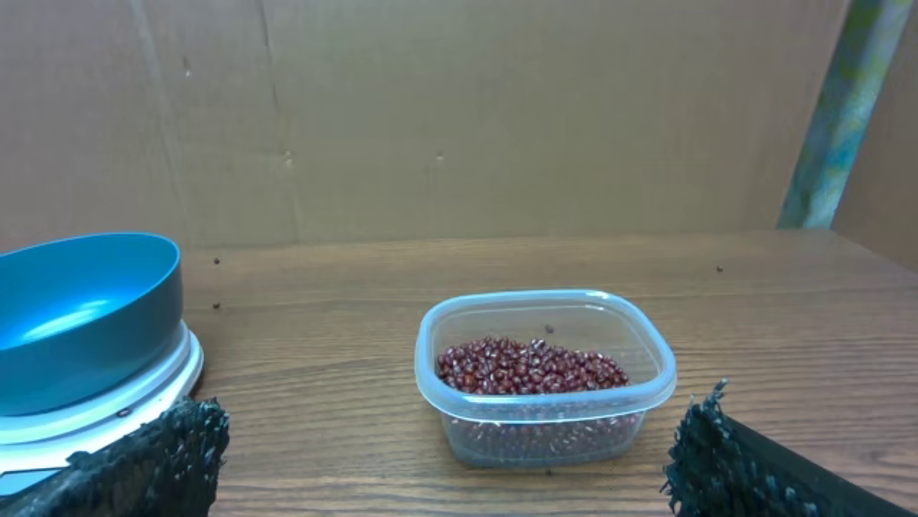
Left or right: which way must the jaws travel to line up with the bowl @ (x=91, y=287)?
Pretty sure it's left.

What translation, sideways and vertical only, points the jaws at the scale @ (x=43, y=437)? In inches, please.
Jog 10.1 inches to the left and 6.0 inches down.

Robot, how far forward along the tool axis is the bowl @ (x=91, y=287) from your fingertips? In inches, please.
10.7 inches.

tcp to the scale along the approach axis, how far
In inches, please.
About 5.6 inches along the axis.

